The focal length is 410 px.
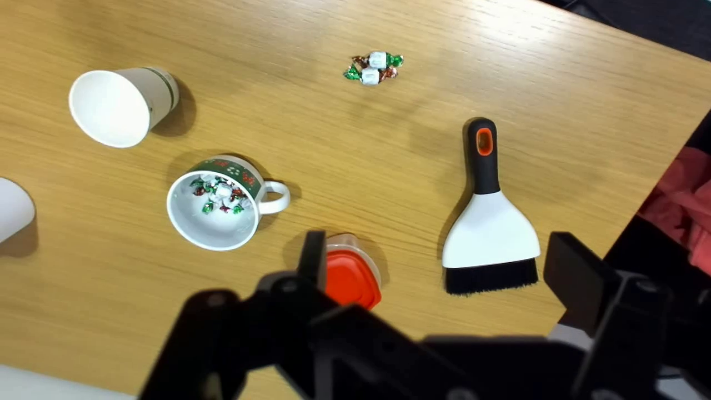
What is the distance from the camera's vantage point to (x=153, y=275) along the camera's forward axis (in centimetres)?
69.7

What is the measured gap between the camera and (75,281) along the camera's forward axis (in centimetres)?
70.9

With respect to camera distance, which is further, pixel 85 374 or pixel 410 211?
pixel 85 374

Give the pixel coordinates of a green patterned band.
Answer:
(236, 173)

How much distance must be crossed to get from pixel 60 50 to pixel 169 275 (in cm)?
36.9

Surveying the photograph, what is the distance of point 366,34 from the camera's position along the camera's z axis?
1.671 feet

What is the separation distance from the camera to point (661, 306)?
0.105m

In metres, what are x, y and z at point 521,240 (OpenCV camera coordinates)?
(0.241, 0.057, 0.603)

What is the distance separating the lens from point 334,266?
1.888 ft

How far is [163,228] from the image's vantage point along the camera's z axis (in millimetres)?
654

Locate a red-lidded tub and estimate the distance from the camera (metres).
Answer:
(351,281), 0.586 metres

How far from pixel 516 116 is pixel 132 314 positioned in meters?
0.723

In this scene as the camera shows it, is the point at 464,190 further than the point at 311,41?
Yes

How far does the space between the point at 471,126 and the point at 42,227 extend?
688mm

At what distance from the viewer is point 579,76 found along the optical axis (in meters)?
0.520

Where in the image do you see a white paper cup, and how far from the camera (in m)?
(124, 105), 0.460 m

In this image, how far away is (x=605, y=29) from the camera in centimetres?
49.6

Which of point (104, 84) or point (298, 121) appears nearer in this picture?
point (104, 84)

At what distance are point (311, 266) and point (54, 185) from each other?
0.675 meters

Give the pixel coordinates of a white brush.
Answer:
[492, 233]

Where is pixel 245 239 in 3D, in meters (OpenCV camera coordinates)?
(-0.152, 0.050, 0.550)
